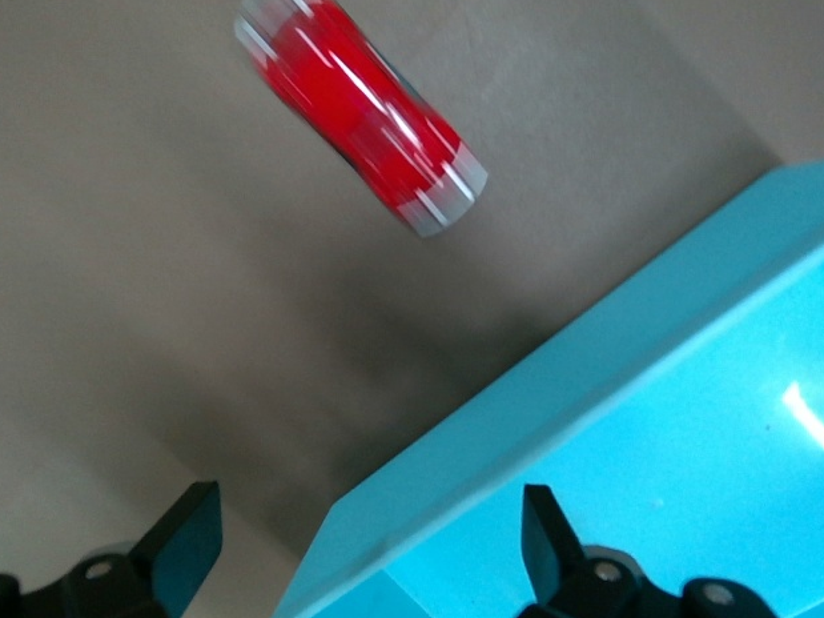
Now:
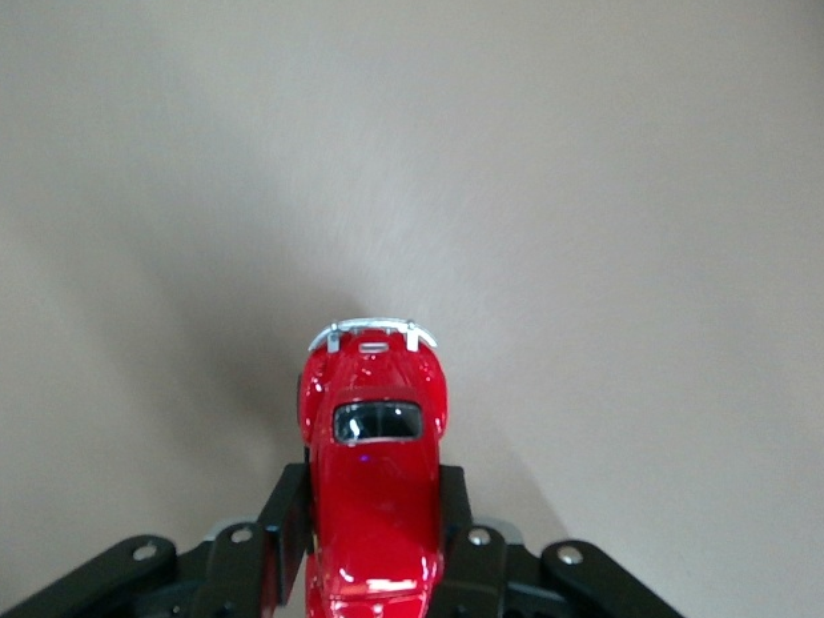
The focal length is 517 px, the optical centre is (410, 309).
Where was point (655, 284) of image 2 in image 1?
out of view
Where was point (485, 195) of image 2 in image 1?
out of view
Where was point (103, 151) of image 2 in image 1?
out of view
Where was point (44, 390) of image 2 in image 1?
[125, 19]
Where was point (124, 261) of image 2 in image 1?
out of view
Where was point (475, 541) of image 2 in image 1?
on the gripper
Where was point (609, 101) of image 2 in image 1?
out of view
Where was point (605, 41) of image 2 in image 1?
out of view
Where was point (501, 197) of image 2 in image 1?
out of view
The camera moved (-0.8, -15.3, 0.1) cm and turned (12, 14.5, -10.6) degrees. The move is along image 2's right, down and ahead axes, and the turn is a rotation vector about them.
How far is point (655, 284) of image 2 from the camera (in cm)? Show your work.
In image 1: out of view, so can't triangulate
Depth by eye ≈ 27.2 cm
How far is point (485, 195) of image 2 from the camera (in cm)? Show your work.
In image 1: out of view, so can't triangulate
Depth by eye ≈ 25.5 cm
